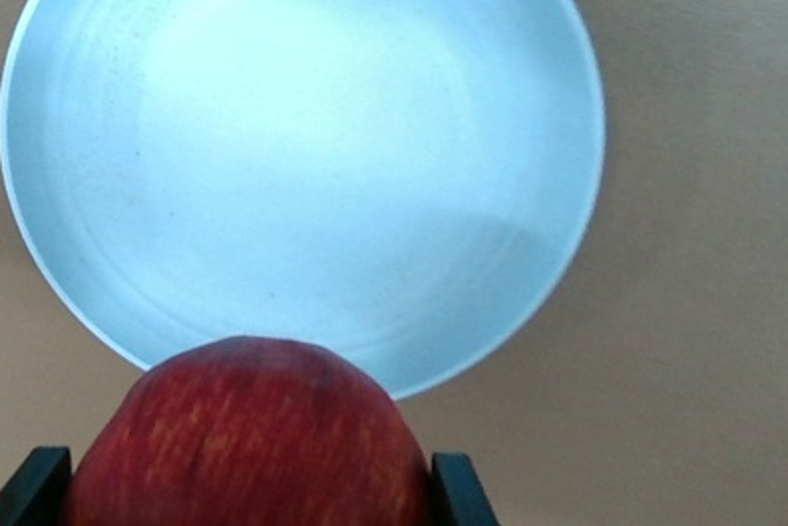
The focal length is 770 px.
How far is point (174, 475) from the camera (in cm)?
12.6
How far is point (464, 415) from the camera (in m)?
0.33
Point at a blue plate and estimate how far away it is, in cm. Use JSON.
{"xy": [303, 88], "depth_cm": 26.4}
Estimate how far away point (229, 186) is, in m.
0.28
